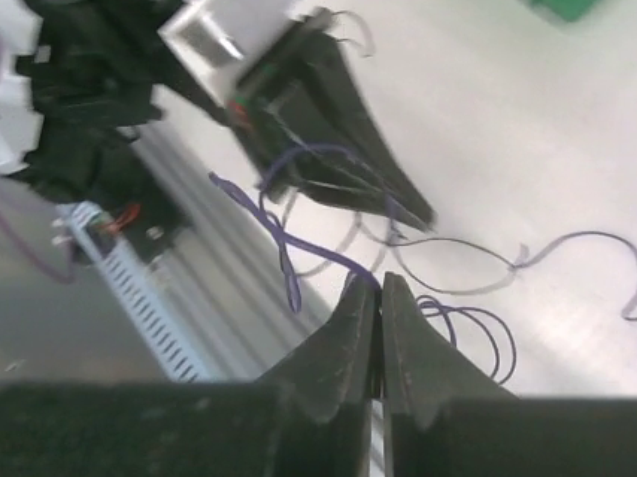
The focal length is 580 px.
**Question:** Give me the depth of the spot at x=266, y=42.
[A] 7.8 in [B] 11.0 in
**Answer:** [B] 11.0 in

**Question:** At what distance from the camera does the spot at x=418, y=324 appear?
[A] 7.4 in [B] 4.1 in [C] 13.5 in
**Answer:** [B] 4.1 in

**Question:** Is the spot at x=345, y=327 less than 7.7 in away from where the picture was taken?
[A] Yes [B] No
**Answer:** [A] Yes

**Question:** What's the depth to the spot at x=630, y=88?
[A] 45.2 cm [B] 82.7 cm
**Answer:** [A] 45.2 cm

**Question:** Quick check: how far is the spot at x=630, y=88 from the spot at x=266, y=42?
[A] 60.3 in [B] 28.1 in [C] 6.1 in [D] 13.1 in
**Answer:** [D] 13.1 in

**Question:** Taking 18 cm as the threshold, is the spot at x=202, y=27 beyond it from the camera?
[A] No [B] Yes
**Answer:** [B] Yes

